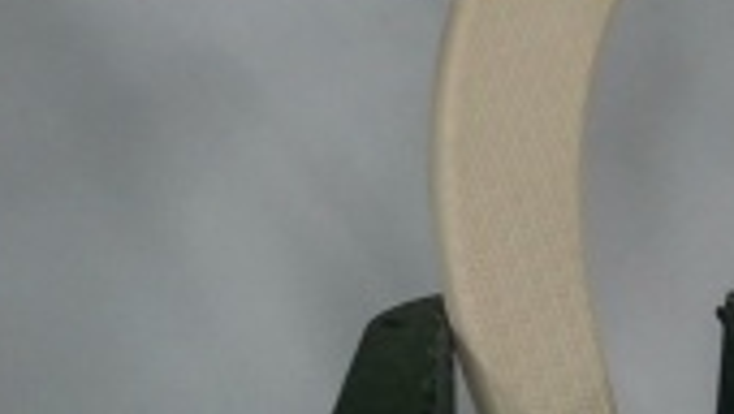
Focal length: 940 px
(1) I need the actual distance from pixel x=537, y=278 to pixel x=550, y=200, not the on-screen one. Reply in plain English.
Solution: The segment joining pixel x=537, y=278 and pixel x=550, y=200 has a length of 1.2 centimeters.
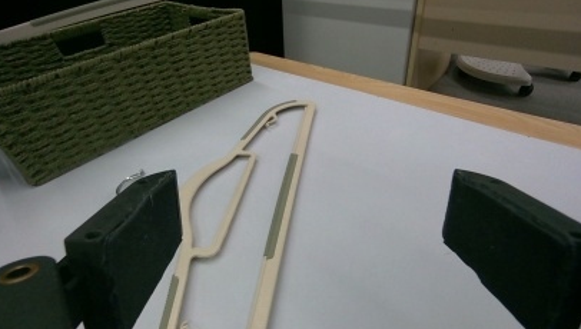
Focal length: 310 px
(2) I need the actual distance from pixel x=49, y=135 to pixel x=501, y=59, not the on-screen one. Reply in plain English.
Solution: The segment joining pixel x=49, y=135 and pixel x=501, y=59 has a length of 148.1 centimeters.
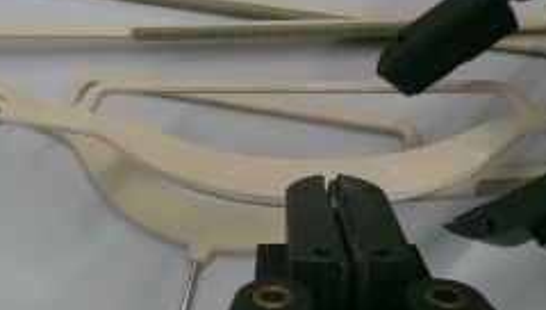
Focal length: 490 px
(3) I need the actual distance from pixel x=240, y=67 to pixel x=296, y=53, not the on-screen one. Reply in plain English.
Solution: The segment joining pixel x=240, y=67 and pixel x=296, y=53 has a length of 2.7 centimeters.
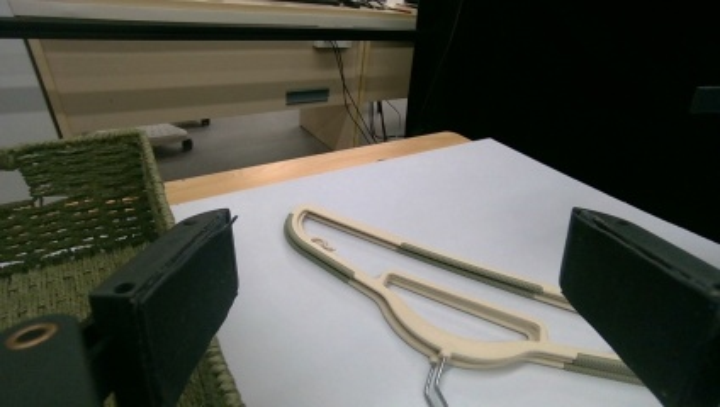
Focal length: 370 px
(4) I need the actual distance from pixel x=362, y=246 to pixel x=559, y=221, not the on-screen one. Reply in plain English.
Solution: The segment joining pixel x=362, y=246 and pixel x=559, y=221 has a length of 28.8 centimeters.
